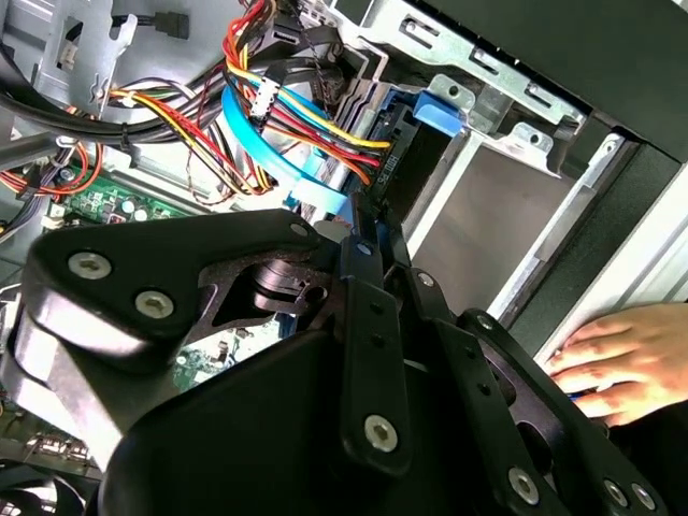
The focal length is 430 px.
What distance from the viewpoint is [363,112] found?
6.34 inches

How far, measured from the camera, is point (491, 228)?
0.772 ft

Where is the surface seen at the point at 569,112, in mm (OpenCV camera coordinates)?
(77, -49, 143)

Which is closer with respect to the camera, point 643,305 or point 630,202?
point 630,202

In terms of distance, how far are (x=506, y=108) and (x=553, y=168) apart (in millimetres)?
28

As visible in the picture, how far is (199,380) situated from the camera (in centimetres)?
35.8

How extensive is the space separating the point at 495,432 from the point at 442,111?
0.107 metres

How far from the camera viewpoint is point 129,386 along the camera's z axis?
0.067m

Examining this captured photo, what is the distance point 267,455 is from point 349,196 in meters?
0.111

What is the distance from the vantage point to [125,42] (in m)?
0.218

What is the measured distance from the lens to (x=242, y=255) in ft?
0.305

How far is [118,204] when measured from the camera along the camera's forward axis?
0.959 ft

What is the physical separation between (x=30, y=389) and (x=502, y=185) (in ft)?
0.753

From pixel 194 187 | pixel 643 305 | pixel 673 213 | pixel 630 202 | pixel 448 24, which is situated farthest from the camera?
pixel 643 305

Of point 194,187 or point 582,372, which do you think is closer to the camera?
point 194,187

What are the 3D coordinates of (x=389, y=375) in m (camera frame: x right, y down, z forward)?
(0.009, 0.022, 0.077)

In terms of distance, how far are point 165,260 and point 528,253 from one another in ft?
0.449

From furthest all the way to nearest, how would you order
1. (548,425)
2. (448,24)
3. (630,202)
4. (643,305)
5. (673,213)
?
(643,305) > (673,213) > (630,202) > (448,24) > (548,425)

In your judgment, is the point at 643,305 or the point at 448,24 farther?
the point at 643,305

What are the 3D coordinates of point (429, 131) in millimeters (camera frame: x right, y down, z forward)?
(32, -46, 157)

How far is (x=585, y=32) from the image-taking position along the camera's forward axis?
0.129 metres

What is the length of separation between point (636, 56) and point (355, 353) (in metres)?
0.134

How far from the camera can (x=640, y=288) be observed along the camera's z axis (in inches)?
15.00
